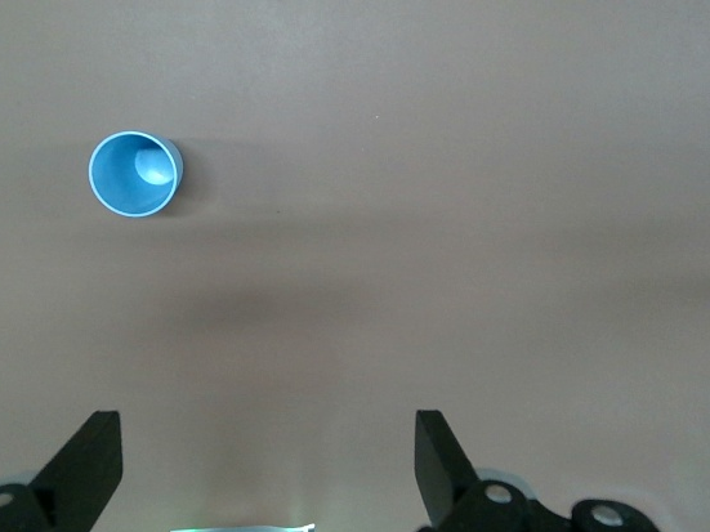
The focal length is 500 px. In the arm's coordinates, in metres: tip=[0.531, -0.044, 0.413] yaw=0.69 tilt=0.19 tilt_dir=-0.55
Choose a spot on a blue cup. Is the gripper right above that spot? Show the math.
Blue cup: pixel (135, 168)
Where the gripper would land: (269, 191)
Offset right in the image ≈ -0.146 m
Offset up in the image ≈ 0.031 m
Image right, in the arm's axes = (cos(yaw), sin(yaw)) = (cos(0.69), sin(0.69)) = (0.771, 0.637)
Image up, in the arm's axes = (-sin(yaw), cos(yaw)) = (-0.637, 0.771)
Move = offset right × image right + offset up × image up = -0.146 × (0.771, 0.637) + 0.031 × (-0.637, 0.771) = (-0.132, -0.069) m
New position = tip + move = (0.531, -0.044) + (-0.132, -0.069) = (0.399, -0.113) m
Distance to move = √((-0.132)² + (-0.069)²) = 0.149 m
Lined up (within 0.02 m)? 0.149 ≥ 0.02, so no
